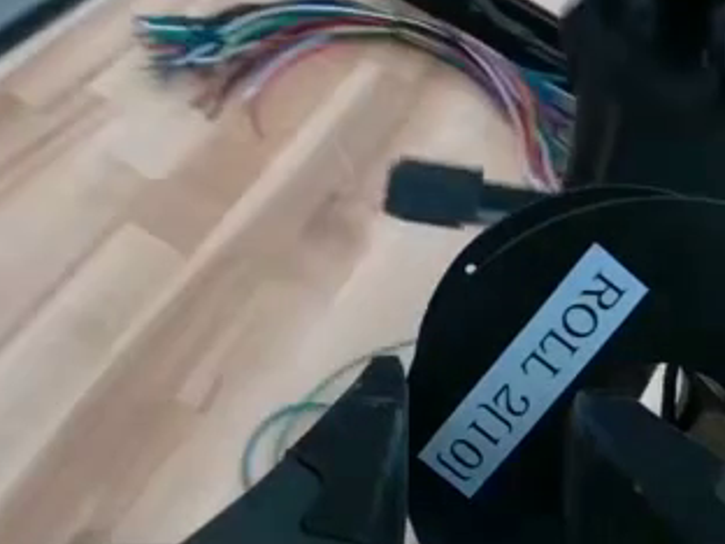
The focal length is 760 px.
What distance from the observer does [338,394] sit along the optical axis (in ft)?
1.44

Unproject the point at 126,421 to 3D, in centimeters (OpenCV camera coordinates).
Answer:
(-12.1, 7.7, 39.8)

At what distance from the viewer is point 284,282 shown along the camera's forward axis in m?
0.47

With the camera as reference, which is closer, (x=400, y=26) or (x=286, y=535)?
(x=286, y=535)

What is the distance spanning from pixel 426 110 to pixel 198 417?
0.31 meters

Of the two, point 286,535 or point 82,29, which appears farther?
point 82,29

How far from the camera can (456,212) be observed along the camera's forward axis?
0.840 ft

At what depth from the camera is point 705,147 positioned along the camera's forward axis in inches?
8.14

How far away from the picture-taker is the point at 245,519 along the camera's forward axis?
0.207 ft

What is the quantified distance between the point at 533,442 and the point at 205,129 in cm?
45.8

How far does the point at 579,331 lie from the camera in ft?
0.33

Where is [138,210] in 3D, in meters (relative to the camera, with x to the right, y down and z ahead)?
(-0.137, -0.038, 0.472)

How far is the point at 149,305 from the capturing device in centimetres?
43.9

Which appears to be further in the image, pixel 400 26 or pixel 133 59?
pixel 400 26

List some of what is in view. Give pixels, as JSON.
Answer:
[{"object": "black spool", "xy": [665, 403]}]

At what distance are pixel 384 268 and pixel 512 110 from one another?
206 mm

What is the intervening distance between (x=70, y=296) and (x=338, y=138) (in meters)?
0.22

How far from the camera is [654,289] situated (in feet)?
0.33
